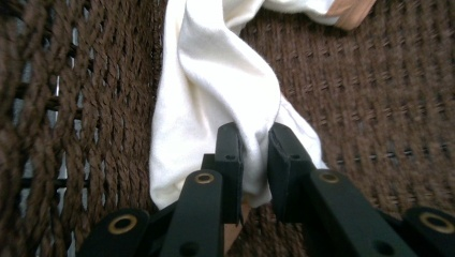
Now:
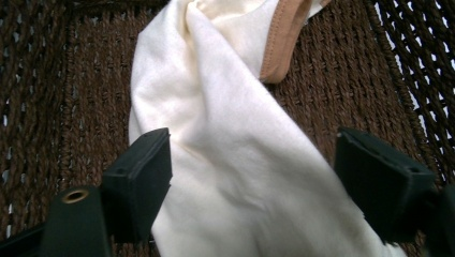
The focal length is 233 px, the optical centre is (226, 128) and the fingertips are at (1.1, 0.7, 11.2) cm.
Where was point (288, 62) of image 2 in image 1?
[367, 8]
